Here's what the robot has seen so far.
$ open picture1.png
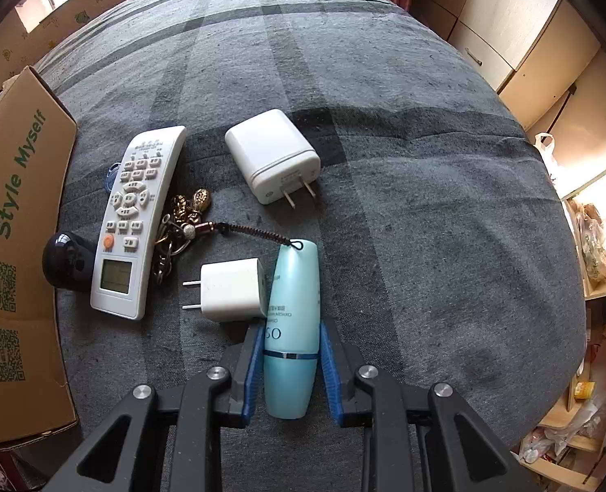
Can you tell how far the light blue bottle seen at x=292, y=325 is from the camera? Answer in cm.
10.8 cm
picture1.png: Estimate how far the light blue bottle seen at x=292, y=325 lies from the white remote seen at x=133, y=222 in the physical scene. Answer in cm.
11.0 cm
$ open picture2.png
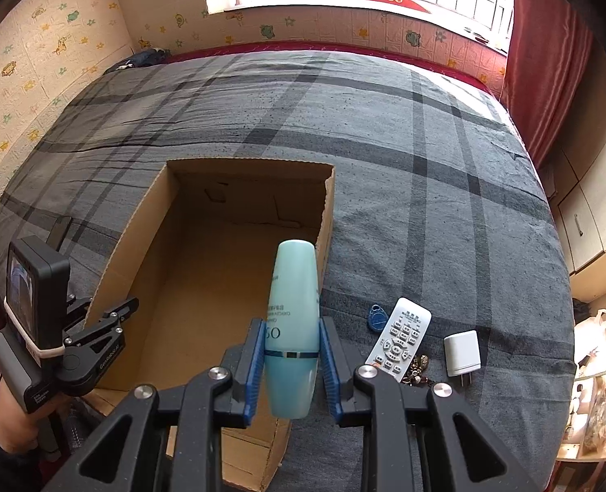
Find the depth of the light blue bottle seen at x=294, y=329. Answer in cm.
10.6 cm
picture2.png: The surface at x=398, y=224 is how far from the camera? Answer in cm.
34.7 cm
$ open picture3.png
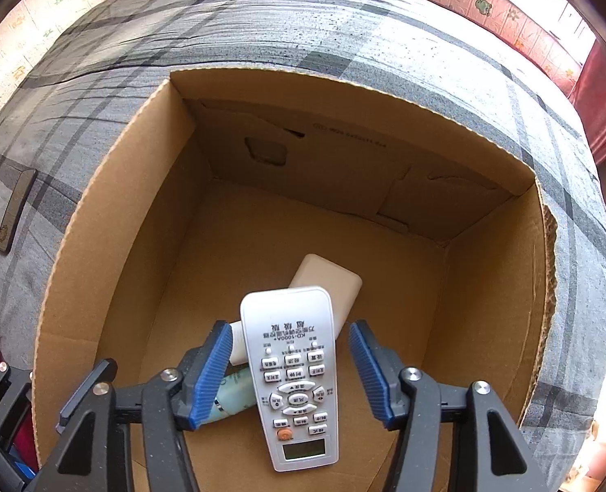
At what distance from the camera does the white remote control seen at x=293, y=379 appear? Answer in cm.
12.7 cm
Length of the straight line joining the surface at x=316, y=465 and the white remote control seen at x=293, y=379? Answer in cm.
7.6 cm
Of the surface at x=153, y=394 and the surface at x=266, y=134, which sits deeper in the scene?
the surface at x=266, y=134
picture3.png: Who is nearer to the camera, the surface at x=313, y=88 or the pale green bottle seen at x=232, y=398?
the surface at x=313, y=88
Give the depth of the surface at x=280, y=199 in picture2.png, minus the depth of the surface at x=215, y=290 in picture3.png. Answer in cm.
13.0 cm
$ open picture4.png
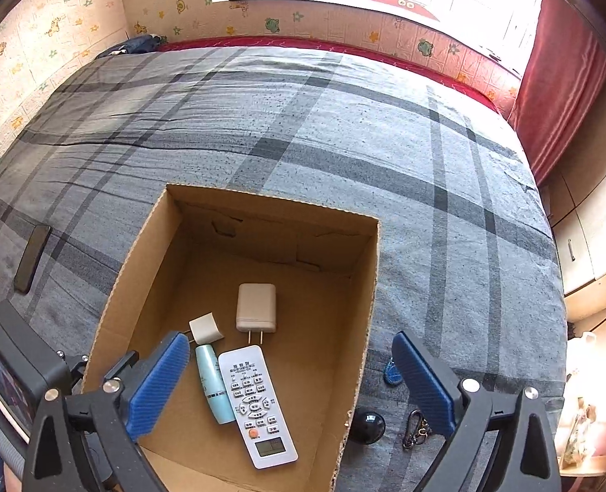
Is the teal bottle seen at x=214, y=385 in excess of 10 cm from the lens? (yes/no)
yes
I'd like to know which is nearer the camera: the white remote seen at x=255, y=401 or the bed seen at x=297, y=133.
the white remote
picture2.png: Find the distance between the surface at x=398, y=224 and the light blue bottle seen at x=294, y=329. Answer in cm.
28.9 cm
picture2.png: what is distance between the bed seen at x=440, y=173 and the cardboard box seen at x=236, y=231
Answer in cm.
36.9 cm
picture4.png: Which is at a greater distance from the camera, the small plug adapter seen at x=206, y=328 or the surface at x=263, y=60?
the surface at x=263, y=60
